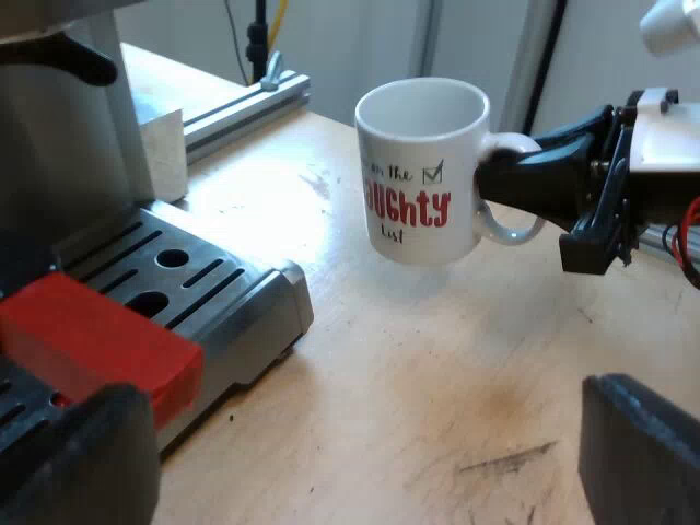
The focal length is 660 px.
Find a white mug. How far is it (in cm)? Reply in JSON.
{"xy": [427, 139], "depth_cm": 36.1}
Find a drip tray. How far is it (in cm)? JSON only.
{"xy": [244, 308], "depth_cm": 36.9}
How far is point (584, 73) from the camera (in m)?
1.299
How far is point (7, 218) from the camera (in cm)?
35.3
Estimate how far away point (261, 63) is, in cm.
109.6
